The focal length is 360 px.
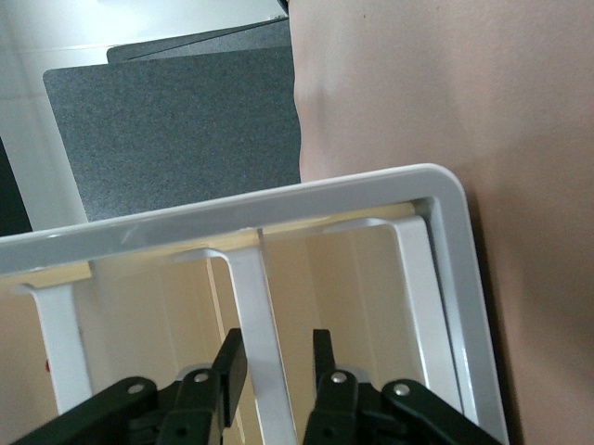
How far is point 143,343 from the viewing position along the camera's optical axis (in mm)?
150

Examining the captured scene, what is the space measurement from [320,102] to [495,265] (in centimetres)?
27.4

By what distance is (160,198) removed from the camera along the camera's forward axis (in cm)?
264.2

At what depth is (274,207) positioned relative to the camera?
12.5 cm

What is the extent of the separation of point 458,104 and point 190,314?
0.469 feet

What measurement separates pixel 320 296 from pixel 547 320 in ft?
0.30

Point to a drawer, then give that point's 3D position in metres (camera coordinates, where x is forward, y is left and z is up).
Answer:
[255, 306], at (0.129, 0.016, -0.029)

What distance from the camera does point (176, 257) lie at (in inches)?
5.71

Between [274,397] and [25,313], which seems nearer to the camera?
[274,397]

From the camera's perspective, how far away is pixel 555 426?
0.12 m

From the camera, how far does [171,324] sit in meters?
0.16

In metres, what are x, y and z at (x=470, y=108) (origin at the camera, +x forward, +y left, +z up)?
(0.136, -0.065, 0.045)

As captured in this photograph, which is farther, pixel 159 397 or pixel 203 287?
pixel 203 287

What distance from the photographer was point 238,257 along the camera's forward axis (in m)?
0.13

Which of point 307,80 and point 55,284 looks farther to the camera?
point 307,80

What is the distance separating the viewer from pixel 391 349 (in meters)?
0.17

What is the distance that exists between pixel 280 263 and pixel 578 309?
10.8 centimetres

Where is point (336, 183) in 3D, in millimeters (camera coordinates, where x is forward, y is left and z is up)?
(130, -13, 16)
